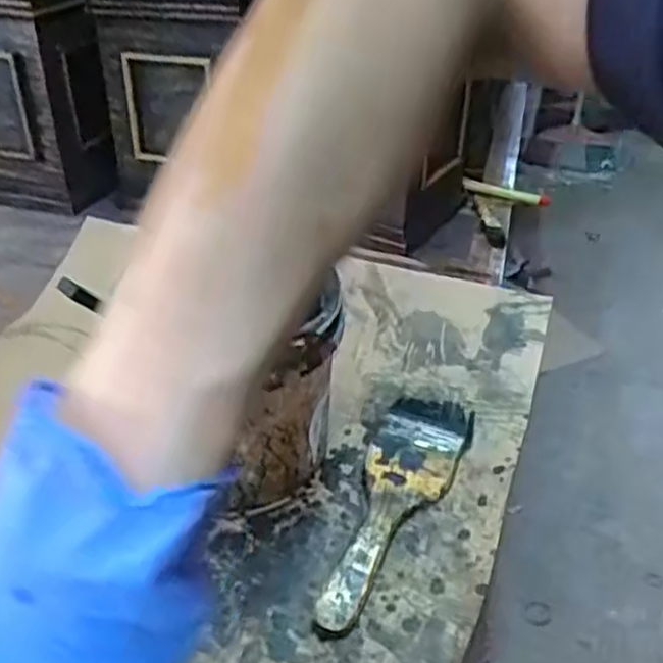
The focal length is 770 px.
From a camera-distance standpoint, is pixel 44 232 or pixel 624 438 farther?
pixel 624 438

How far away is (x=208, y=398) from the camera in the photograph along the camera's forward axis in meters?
0.180

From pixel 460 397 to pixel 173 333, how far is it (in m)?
0.567

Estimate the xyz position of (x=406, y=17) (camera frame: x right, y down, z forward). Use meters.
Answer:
(0.019, -0.080, 0.196)

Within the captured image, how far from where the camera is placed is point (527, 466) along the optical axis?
63.66 inches

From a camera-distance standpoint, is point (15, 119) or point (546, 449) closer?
point (15, 119)

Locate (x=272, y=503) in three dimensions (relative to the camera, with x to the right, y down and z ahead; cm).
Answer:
(-4.8, 14.0, 62.6)

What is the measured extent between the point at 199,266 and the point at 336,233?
3.4cm

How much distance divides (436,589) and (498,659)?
867 mm

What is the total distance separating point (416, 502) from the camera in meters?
0.620

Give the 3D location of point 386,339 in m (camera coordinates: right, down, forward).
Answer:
(0.055, 0.008, 0.777)

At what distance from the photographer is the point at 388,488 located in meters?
0.630

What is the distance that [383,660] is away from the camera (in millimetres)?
516

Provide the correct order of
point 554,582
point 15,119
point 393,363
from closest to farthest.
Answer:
point 393,363, point 15,119, point 554,582

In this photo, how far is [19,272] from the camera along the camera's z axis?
3.011ft

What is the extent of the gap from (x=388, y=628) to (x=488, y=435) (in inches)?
8.59

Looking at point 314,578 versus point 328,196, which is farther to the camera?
point 314,578

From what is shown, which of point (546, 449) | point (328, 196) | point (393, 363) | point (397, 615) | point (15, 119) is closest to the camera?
point (328, 196)

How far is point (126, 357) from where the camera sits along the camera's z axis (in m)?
0.184

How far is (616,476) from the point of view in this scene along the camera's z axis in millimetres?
1594

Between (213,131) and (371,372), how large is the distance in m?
0.577

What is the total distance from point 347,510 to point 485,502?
0.111 metres

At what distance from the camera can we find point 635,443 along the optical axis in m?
1.650
